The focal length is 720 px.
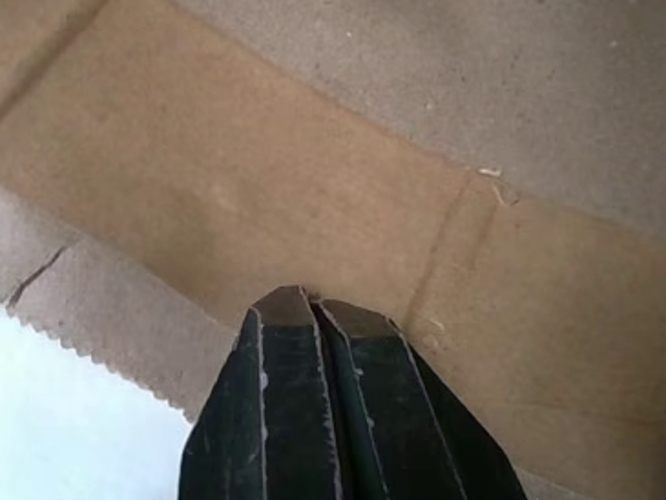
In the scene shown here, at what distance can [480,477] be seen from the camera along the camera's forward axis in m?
0.07

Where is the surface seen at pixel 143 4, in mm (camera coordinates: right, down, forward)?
(-32, -41, 118)

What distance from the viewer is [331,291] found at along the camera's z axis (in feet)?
0.34

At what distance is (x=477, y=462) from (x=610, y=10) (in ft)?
0.30

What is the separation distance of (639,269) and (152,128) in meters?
0.08

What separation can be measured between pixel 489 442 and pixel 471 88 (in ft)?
0.22

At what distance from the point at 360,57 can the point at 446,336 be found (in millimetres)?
48

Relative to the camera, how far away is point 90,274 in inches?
3.94

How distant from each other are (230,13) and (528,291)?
66 mm

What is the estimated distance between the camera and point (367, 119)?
11.8cm

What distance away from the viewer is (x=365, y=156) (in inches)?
4.51

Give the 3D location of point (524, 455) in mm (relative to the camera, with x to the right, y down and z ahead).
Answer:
(25, 28, 100)

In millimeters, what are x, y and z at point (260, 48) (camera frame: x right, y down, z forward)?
(-12, -34, 119)

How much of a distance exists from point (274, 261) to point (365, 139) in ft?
0.09

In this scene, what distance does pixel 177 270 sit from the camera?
10.1 centimetres

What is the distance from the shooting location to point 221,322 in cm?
10.1

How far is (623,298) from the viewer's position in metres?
0.11

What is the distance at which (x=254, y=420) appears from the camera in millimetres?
67
